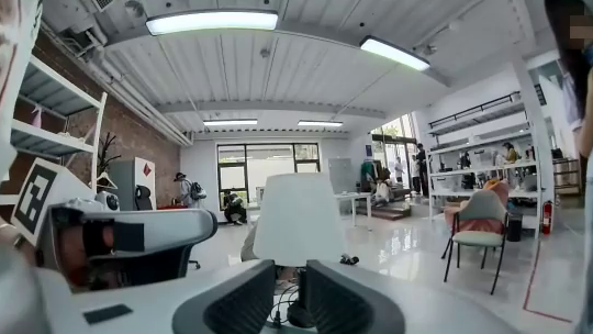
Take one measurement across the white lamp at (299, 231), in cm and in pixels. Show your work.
Physical span ≈ 17.0 cm
Edge pixels: (299, 174), (299, 266)
Span in pixels = 266 − 174 = 92 px
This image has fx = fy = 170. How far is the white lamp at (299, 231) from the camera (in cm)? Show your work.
Distance = focal length × physical span ÷ span in pixels = 170 × 17.0 ÷ 92 = 31.4 cm
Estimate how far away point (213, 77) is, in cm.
243.5
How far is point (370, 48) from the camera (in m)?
1.542
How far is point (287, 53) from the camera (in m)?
2.085
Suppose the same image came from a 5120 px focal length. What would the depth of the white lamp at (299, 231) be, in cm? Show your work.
Distance = focal length × physical span ÷ span in pixels = 5120 × 17.0 ÷ 92 = 946.1 cm
